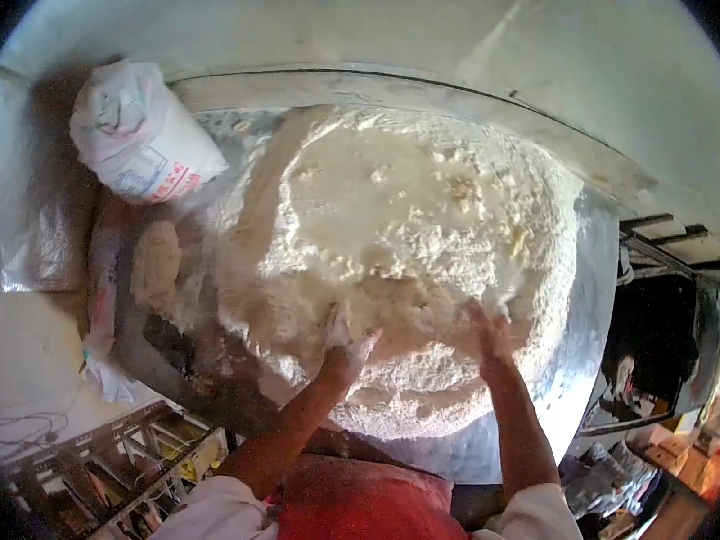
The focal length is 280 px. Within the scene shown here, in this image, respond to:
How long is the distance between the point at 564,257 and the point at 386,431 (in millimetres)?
492

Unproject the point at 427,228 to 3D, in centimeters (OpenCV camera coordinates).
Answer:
(11.7, -7.2, 47.1)

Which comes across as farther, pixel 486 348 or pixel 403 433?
pixel 403 433

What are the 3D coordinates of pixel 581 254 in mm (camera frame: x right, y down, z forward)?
(511, -39, 485)

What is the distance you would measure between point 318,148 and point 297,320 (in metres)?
0.323

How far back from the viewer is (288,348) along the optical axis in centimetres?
48.1

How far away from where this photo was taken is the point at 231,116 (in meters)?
0.571

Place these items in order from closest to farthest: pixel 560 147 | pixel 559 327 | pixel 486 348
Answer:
1. pixel 486 348
2. pixel 560 147
3. pixel 559 327

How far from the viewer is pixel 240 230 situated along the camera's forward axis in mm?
547

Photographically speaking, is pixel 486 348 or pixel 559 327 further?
pixel 559 327

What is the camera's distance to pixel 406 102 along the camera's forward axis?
1.468ft

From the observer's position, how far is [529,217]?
1.465 feet

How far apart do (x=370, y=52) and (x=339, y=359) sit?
1.645 ft

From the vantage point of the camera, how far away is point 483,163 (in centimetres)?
45.3

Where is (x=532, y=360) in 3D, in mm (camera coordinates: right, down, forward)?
(358, 185, 468)

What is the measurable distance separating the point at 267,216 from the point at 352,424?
0.456 m

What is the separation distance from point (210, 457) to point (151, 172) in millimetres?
909

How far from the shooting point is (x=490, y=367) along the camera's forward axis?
358 mm

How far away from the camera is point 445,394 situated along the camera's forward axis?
1.471ft

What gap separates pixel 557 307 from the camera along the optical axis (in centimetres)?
47.0

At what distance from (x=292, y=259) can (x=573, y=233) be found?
0.602 metres

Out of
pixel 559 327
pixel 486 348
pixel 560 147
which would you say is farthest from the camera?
pixel 559 327
